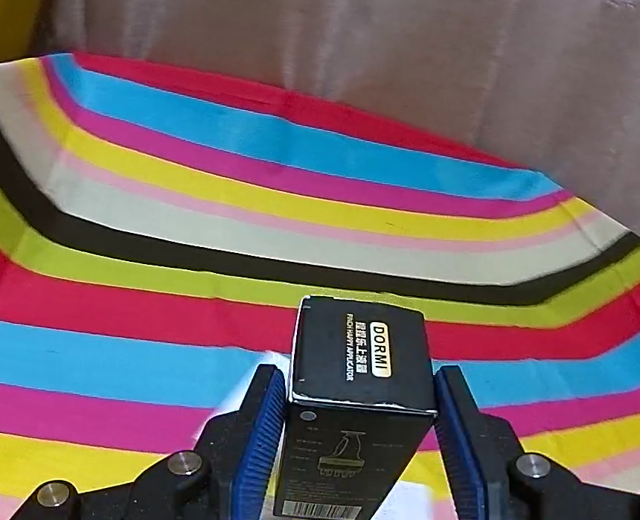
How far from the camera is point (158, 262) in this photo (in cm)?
43.4

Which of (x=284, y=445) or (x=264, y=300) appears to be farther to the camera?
(x=264, y=300)

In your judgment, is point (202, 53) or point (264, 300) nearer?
point (264, 300)

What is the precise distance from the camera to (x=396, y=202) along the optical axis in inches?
25.96

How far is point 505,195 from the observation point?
72.7cm

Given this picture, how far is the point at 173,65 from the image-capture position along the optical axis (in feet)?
1.866

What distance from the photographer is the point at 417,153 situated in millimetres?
689

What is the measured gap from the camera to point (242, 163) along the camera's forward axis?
1.933ft

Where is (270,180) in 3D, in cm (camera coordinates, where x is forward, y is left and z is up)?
(59.6, 6.6, 10.4)

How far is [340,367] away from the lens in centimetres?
10.8

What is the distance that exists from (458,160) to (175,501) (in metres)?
0.720

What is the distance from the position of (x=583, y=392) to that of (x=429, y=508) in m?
0.314

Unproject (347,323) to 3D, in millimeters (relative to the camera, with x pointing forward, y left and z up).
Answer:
(117, -7, -16)

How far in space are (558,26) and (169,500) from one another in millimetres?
759

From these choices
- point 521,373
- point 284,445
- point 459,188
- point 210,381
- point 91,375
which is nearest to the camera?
point 284,445

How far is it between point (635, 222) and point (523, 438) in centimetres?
52.2

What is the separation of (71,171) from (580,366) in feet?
2.092

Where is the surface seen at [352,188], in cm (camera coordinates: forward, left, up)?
(64.4, -4.5, 10.1)

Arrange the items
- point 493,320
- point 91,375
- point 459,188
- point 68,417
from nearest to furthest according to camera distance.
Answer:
point 68,417 < point 91,375 < point 493,320 < point 459,188

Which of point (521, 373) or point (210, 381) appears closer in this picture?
point (210, 381)

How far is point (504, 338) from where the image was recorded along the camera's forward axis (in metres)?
0.505

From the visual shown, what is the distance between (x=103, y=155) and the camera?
0.486 meters

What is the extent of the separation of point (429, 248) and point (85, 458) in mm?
505
